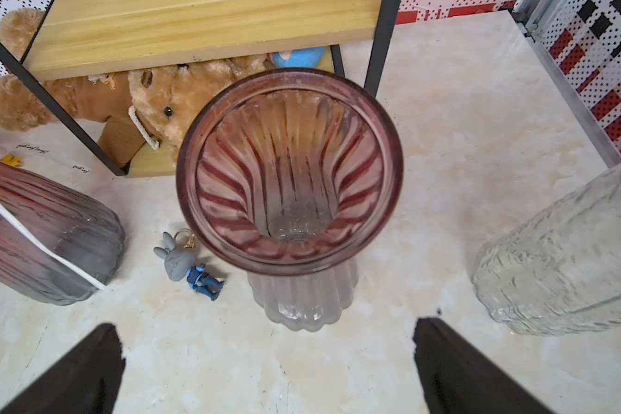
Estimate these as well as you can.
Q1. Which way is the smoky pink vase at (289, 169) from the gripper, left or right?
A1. right

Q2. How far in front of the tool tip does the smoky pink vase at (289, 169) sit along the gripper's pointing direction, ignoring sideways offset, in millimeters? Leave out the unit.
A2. 108

